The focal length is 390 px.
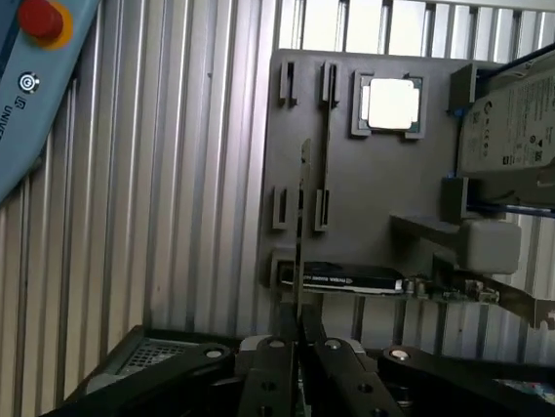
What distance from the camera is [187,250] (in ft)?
1.171

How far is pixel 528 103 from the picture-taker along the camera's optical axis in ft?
0.855

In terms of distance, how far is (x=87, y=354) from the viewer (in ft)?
1.173

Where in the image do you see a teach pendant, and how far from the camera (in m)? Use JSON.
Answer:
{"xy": [0, 93], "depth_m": 0.303}

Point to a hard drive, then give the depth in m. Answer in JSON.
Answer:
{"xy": [523, 122], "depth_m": 0.265}

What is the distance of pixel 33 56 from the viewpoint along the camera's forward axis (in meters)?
0.299

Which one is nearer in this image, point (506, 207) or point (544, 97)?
point (544, 97)

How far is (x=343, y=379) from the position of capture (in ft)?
0.291

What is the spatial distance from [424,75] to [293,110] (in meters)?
0.118

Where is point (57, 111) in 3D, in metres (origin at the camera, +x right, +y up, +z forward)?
(-0.186, 0.082, 0.314)

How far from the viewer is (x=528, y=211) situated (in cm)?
26.3

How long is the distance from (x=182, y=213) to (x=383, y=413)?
0.301m

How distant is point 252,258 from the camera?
1.183ft

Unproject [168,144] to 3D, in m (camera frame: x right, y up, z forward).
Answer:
(-0.101, 0.059, 0.349)

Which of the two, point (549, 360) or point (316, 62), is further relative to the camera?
point (549, 360)

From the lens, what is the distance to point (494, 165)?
295mm

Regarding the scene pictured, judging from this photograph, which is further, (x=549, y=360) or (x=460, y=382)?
(x=549, y=360)

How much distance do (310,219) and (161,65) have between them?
19.8cm

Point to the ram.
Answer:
[302,229]

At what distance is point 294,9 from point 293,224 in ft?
0.643
